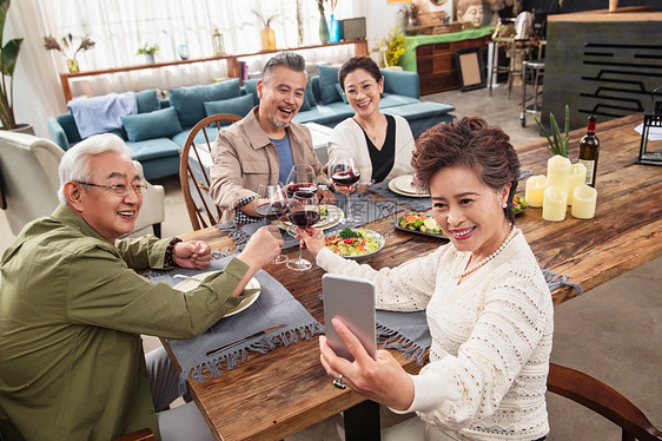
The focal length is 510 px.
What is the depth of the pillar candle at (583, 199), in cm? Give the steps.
Endpoints: (583, 183), (583, 219)
Real size ≈ 12.6 cm
Apparent size = 219 - 183 = 36 px
Depth = focal length · real size / apparent size = 510 · 12.6 / 36 = 178.5 cm
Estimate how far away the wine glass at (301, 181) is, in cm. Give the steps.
Endpoints: (312, 166), (288, 197)
Real size ≈ 13.3 cm
Apparent size = √((312 - 288)² + (197 - 166)²) = 39 px
Depth = focal length · real size / apparent size = 510 · 13.3 / 39 = 173.9 cm
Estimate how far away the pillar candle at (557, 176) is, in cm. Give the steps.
Endpoints: (558, 155), (559, 188)
Real size ≈ 12.2 cm
Apparent size = √((559 - 558)² + (188 - 155)²) = 33 px
Depth = focal length · real size / apparent size = 510 · 12.2 / 33 = 188.5 cm
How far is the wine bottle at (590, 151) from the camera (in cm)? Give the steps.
Endpoints: (591, 115), (586, 184)
Real size ≈ 27.2 cm
Apparent size = √((591 - 586)² + (184 - 115)²) = 69 px
Depth = focal length · real size / apparent size = 510 · 27.2 / 69 = 201.0 cm
